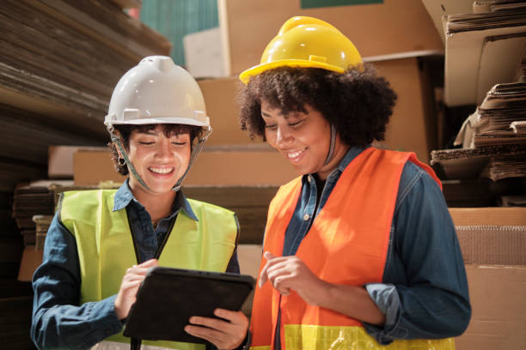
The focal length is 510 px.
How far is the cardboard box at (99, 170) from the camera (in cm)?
313.9
